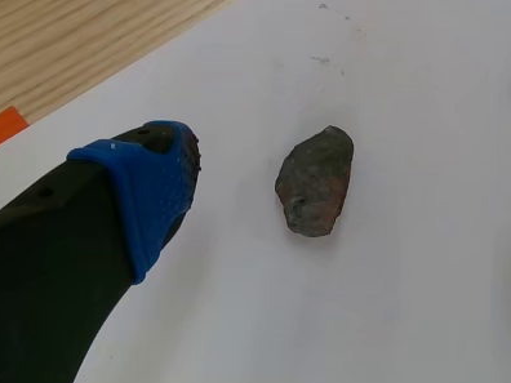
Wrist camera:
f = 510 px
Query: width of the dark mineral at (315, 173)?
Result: 1.8 centimeters.
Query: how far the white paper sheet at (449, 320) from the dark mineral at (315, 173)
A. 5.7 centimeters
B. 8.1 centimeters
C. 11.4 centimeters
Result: A. 5.7 centimeters
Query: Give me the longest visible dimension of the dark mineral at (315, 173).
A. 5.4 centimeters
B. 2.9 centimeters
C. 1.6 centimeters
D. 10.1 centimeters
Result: B. 2.9 centimeters
